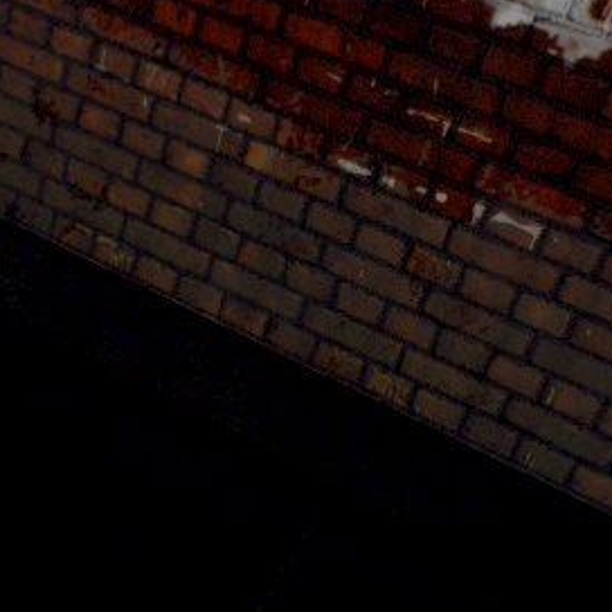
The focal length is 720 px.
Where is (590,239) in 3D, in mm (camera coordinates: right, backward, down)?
(714, -1718, -167)

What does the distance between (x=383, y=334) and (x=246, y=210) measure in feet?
1.74

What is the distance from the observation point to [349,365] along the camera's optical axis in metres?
2.07

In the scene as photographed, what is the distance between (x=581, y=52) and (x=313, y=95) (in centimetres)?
70

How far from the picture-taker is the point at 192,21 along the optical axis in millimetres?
2032

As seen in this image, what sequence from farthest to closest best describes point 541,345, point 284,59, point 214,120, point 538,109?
point 214,120, point 284,59, point 541,345, point 538,109

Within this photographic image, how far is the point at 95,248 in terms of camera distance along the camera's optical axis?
234 centimetres

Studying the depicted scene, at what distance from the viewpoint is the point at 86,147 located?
89.3 inches

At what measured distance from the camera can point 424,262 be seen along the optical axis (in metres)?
1.91

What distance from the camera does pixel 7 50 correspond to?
2307 millimetres

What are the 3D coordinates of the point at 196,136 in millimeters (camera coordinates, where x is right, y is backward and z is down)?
(-304, -2106, -494)

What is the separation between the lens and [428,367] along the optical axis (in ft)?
6.46

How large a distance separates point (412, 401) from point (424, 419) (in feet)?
0.19

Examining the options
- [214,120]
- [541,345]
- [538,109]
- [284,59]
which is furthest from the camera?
[214,120]

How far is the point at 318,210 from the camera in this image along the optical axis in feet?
6.57

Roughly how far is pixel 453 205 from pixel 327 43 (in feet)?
1.79

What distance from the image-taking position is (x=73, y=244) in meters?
2.37

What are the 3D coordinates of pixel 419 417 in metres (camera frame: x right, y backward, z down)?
(0.33, -2.01, 0.31)

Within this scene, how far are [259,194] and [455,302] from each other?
635mm

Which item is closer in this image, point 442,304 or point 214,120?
point 442,304

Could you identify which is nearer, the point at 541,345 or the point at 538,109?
the point at 538,109

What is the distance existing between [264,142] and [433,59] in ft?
1.73
